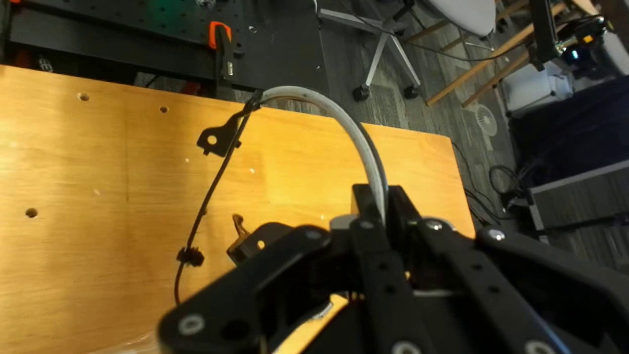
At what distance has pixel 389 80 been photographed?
193.0 cm

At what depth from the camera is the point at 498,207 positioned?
6.830 ft

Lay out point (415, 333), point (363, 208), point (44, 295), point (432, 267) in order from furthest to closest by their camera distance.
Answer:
point (44, 295) > point (363, 208) > point (432, 267) > point (415, 333)

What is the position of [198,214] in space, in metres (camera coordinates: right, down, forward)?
(-0.133, 0.043, 0.426)

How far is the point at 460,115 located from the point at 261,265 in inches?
90.46

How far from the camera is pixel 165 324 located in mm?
82

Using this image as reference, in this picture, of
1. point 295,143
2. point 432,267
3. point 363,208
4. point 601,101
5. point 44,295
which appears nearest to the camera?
point 432,267

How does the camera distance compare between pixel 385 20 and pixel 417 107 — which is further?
pixel 417 107

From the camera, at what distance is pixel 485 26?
140.3cm

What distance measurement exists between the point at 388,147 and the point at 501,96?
2.30m

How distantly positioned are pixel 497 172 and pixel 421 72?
0.75m

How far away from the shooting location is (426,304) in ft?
0.30

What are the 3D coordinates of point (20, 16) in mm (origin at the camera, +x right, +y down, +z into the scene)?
(-314, -172, 399)

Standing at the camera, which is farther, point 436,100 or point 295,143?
point 436,100

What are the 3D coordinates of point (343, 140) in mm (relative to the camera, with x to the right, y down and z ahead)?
(46, -59, 591)

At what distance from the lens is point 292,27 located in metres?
0.62

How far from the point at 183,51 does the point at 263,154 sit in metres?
0.17

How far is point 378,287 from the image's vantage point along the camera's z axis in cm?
8.9

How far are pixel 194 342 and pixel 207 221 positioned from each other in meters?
0.37

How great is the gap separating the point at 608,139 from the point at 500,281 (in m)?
2.55

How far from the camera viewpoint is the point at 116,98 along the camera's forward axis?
426 millimetres

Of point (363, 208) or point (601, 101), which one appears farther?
point (601, 101)

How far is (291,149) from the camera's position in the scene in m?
0.53
